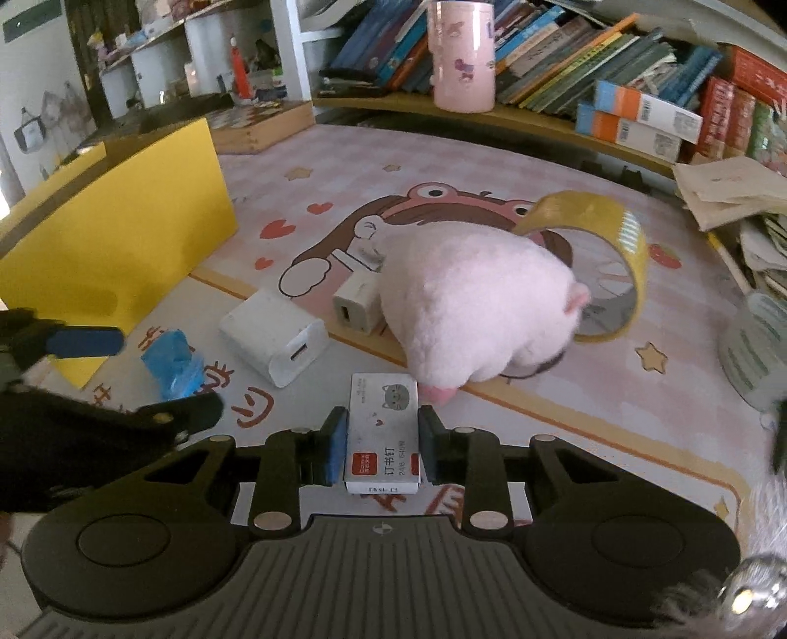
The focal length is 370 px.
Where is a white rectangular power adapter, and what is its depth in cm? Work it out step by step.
Pixel: (269, 331)
Edge pixels: (246, 361), (299, 308)
Apparent size = √((299 − 246)² + (361 − 308)²) = 75 px
Real size ≈ 4.3 cm
Depth = focal length × real size ÷ apparent size = 370 × 4.3 ÷ 75 = 21.2 cm
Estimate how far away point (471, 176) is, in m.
0.363
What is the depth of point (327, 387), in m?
0.200
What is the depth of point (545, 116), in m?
0.415
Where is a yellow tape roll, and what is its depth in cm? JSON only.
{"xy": [572, 212], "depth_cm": 17.1}
